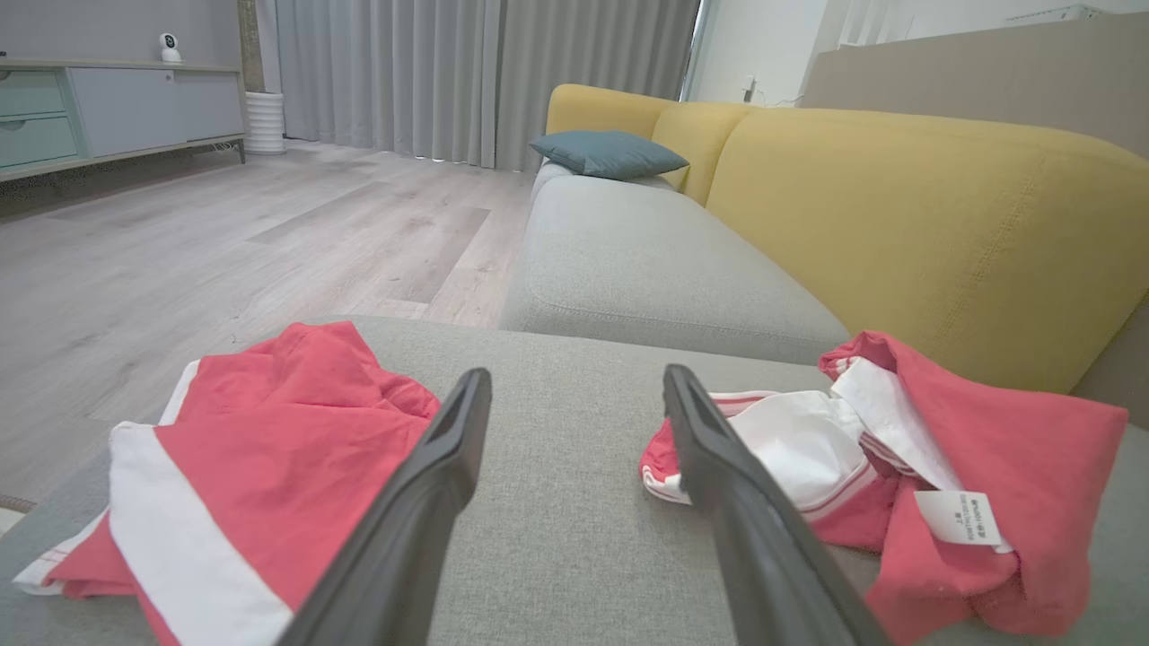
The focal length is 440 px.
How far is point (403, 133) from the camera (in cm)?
343.1
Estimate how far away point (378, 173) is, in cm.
272.4
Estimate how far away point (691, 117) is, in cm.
189.1
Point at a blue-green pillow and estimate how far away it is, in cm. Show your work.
Location: (616, 155)
Edges: (544, 155), (679, 155)
Apparent size = 679 - 544 = 135 px
Real size ≈ 53.9 cm
Distance from the camera = focal length * real size / apparent size = 440 * 53.9 / 135 = 175.7 cm
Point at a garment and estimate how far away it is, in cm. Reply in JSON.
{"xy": [249, 481], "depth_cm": 20.8}
